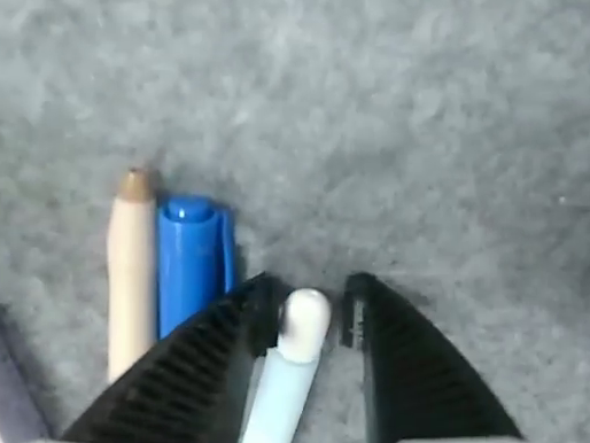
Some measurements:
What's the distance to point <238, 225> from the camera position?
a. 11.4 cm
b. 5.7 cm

a

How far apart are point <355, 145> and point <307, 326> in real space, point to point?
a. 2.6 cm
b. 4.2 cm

b

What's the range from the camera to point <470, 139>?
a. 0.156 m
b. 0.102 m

b

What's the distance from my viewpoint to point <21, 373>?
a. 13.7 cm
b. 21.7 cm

a

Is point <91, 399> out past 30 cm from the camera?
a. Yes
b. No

b

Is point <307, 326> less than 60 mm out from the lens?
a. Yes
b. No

b

